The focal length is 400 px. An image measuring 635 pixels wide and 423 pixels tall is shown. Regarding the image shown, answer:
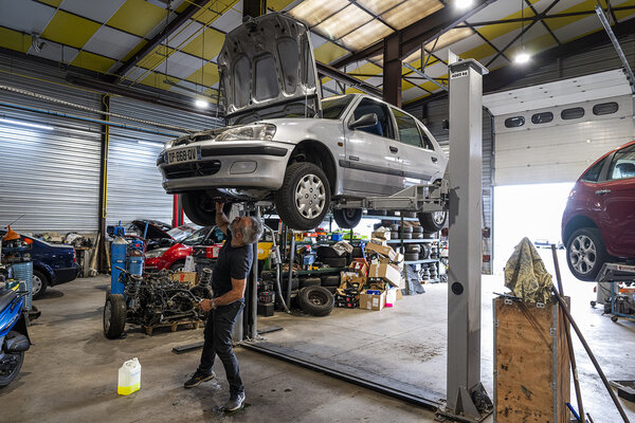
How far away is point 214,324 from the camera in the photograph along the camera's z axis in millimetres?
3143

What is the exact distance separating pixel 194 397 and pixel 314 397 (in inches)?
38.9

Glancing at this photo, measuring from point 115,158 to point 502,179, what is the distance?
11.0m

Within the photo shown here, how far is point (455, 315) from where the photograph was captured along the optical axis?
298 centimetres

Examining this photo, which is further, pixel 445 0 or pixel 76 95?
pixel 76 95

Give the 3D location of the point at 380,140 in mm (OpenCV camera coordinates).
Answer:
(655, -743, 4133)

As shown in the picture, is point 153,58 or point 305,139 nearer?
point 305,139

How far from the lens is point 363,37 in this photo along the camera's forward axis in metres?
9.16

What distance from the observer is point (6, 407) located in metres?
2.99

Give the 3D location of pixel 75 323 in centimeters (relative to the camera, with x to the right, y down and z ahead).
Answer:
(-340, 157, 558)

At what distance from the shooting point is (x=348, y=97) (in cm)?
412

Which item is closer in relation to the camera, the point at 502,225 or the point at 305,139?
the point at 305,139

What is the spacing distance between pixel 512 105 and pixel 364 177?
846 centimetres

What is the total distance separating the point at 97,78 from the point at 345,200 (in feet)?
32.3

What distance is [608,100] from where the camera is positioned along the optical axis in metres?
9.30

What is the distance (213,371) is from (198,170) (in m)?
1.92

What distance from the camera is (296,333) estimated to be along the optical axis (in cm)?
534

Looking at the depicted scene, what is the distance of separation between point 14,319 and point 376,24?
26.9 feet

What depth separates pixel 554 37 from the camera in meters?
9.98

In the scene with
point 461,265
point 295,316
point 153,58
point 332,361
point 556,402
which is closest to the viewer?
point 556,402

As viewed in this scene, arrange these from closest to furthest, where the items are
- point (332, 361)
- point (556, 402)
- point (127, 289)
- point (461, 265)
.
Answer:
point (556, 402) < point (461, 265) < point (332, 361) < point (127, 289)

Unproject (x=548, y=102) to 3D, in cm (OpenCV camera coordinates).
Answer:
(578, -274, 994)

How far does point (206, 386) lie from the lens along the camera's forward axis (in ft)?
11.4
